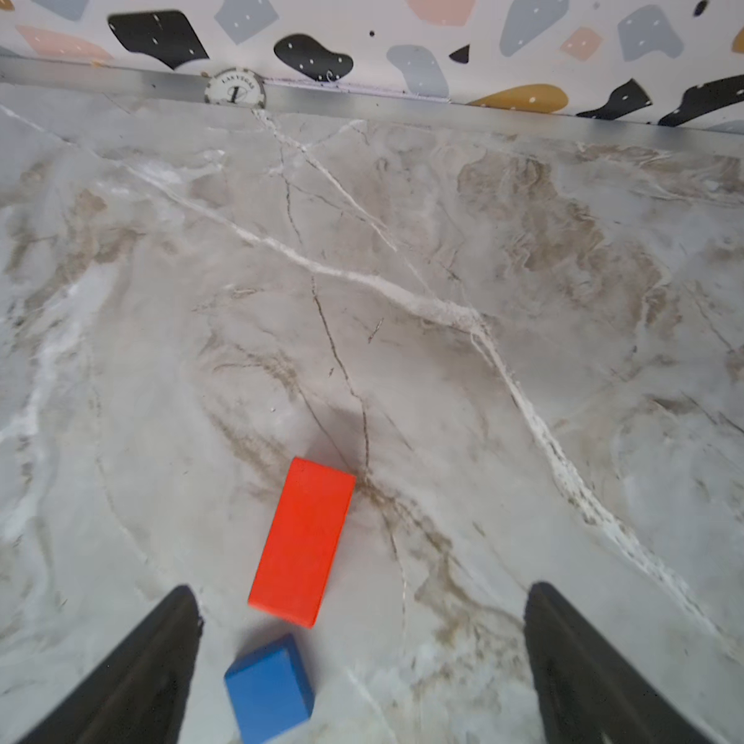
The camera's distance to the blue cube comes out to 18.1 centimetres.
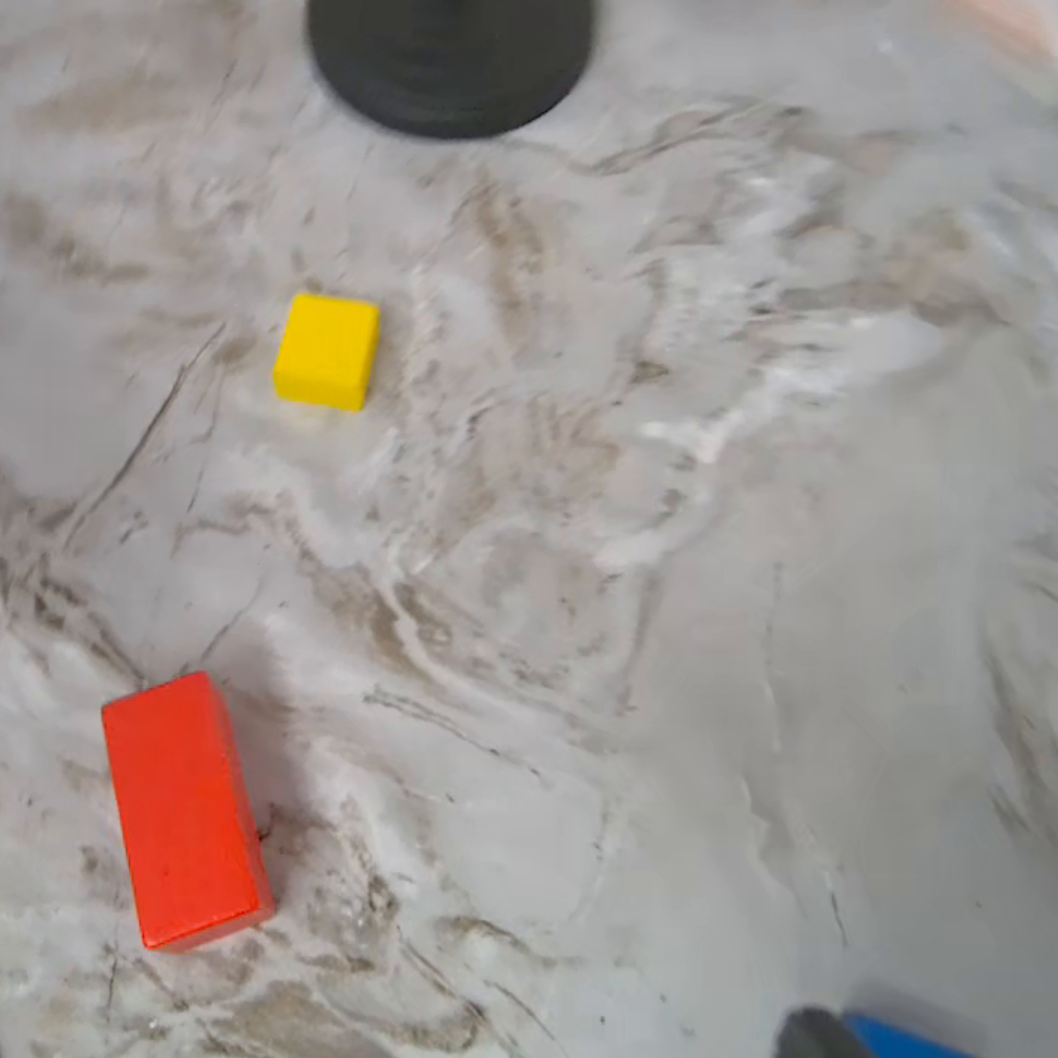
The camera's distance to the red block at (x=167, y=735) comes out to 26.7 centimetres.
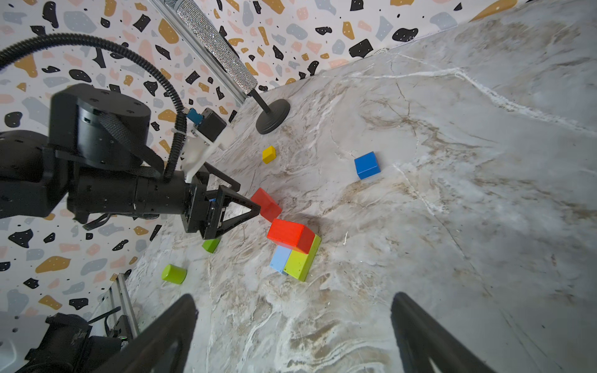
The camera's distance to the red block at (x=291, y=235) comes out to 27.5 centimetres.
